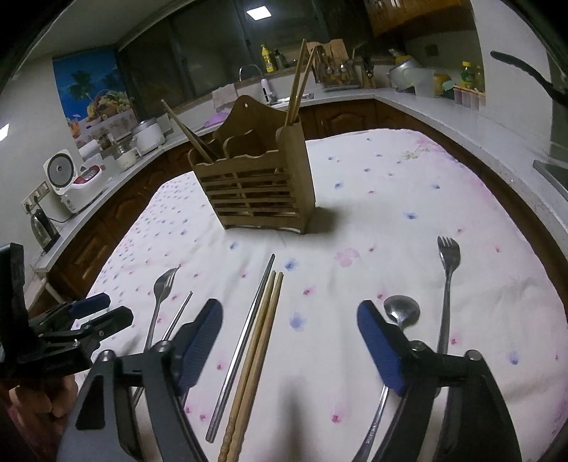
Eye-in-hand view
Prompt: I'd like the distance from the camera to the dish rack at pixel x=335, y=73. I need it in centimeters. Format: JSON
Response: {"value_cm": 113.3}

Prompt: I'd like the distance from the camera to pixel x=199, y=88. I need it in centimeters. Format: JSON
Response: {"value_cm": 152.7}

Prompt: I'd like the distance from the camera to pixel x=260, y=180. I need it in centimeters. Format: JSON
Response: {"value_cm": 25.1}

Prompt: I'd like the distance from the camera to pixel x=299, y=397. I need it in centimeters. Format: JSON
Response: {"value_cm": 14.3}

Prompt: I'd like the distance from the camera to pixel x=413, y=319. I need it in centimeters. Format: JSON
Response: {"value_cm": 16.3}

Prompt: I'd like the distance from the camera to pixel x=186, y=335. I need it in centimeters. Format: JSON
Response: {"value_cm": 7.8}

